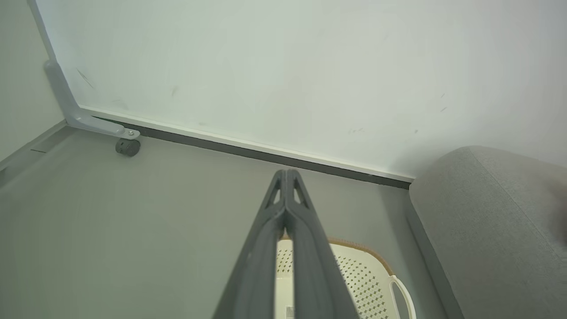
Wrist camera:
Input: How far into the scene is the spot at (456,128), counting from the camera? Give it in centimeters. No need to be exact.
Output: 67 centimeters
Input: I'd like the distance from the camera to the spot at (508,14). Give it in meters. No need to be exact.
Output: 0.46 meters
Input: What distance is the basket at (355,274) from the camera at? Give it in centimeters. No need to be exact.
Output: 50 centimeters
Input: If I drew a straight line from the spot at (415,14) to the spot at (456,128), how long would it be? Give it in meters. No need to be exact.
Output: 0.39 meters
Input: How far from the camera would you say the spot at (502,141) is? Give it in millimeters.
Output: 698 millimeters
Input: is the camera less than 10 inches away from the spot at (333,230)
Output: no
